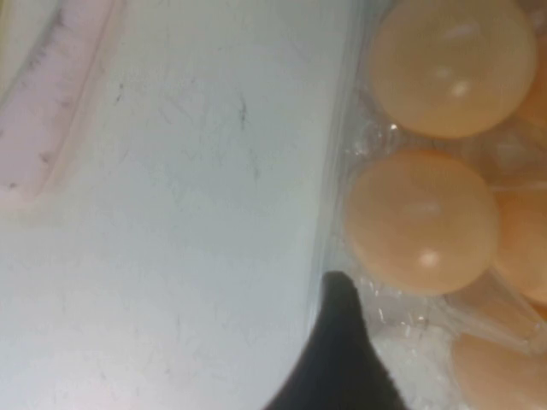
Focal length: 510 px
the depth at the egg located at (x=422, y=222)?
It's about 14.5 cm away.
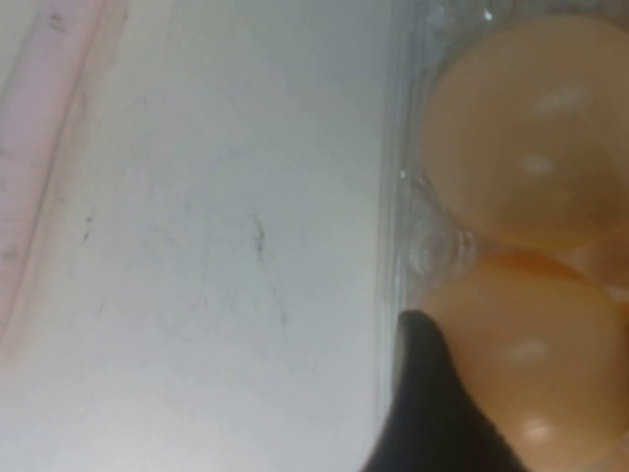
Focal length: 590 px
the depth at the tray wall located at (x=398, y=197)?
It's about 15.7 cm away.
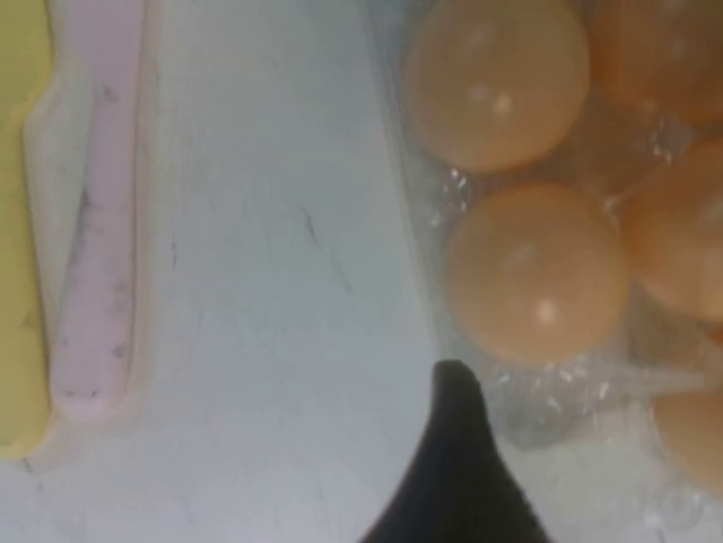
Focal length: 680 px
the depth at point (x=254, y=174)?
It's about 21.2 cm away.
